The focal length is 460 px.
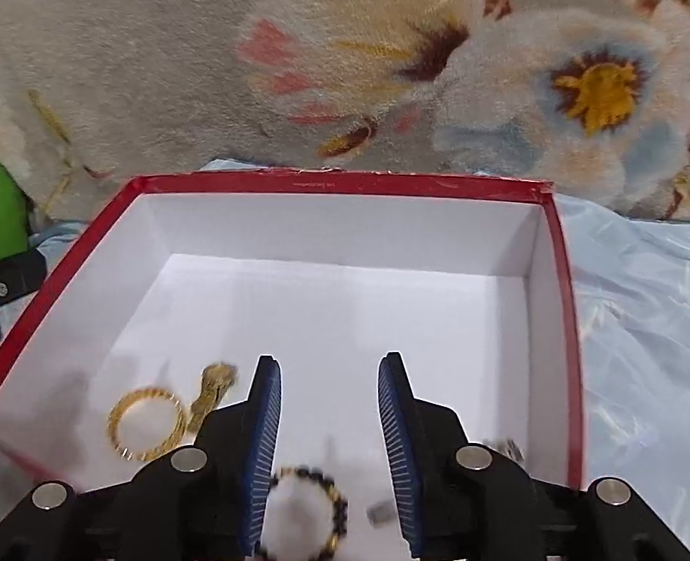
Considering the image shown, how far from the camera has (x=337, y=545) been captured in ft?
0.749

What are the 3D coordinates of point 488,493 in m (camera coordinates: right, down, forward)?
(0.024, 0.035, 0.068)

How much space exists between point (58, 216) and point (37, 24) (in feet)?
0.814

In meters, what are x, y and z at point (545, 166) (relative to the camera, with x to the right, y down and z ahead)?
(0.158, -0.087, 0.334)

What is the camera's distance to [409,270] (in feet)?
1.181

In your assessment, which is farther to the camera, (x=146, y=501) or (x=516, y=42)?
(x=516, y=42)

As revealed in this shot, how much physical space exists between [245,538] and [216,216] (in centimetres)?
32.8

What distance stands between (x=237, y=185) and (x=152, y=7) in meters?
0.155

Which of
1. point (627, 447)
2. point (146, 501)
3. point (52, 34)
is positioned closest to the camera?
point (146, 501)

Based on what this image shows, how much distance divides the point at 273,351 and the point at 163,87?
0.232m

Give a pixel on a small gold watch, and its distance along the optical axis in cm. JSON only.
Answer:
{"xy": [212, 387], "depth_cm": 30.3}

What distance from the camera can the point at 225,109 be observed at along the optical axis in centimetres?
35.4

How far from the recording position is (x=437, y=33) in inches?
10.66

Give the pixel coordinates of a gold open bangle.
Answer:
(146, 423)

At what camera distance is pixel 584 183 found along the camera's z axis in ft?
1.102

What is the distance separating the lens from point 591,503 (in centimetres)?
6.4

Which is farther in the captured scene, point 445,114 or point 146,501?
point 445,114

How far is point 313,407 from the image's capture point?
11.48 inches

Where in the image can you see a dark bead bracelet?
[306, 523]

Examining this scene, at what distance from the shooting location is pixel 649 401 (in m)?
0.259
